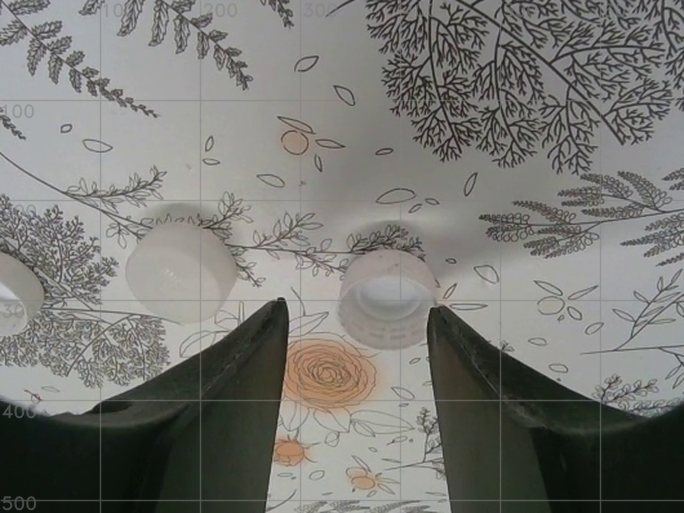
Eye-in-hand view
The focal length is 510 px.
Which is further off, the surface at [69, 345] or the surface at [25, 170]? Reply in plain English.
My answer is the surface at [69, 345].
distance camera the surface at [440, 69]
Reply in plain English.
Its depth is about 12.2 cm.
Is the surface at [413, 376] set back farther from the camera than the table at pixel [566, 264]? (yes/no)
yes
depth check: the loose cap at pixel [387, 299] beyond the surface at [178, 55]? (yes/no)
yes
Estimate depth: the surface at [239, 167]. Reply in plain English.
Its depth is about 14.6 cm.
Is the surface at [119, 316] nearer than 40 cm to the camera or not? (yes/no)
yes
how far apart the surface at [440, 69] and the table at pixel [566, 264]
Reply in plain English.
Best guess: 7.0 cm.
